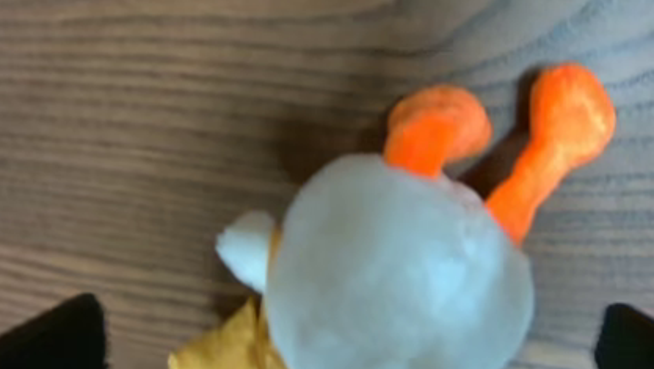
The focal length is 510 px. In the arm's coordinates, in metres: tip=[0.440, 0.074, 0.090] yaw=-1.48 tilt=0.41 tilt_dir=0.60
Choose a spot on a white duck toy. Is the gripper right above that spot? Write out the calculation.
White duck toy: at (381, 333)
Spot straight below the gripper: (375, 268)
Gap right in the picture ≈ 0.003 m
Gap up in the picture ≈ -0.015 m
Picture right, in the arm's axes = (cos(yaw), sin(yaw)) = (cos(-1.48), sin(-1.48)) = (0.091, -0.996)
Picture up, in the arm's axes = (-sin(yaw), cos(yaw)) = (0.996, 0.091)
Move = gap right · picture right + gap up · picture up = 0.003 · (0.091, -0.996) + (-0.015) · (0.996, 0.091) = (-0.015, -0.004) m
New position = tip + move = (0.440, 0.074) + (-0.015, -0.004) = (0.425, 0.070) m
Distance to move = √((-0.015)² + (-0.004)²) = 0.016 m
Lined up (within 0.02 m)? 0.016 < 0.02, so yes
